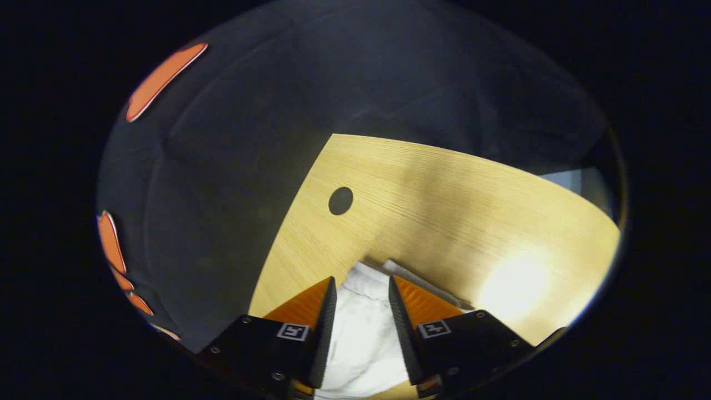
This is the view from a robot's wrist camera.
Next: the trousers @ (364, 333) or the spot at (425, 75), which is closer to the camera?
Looks like the trousers @ (364, 333).
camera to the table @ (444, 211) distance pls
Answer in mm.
207 mm.
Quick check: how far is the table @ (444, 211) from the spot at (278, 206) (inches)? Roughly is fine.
Looks like 13 in.
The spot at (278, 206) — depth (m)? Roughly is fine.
Somewhere near 0.37 m.
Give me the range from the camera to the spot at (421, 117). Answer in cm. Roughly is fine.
I'd estimate 42 cm.
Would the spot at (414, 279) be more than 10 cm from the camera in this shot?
Yep
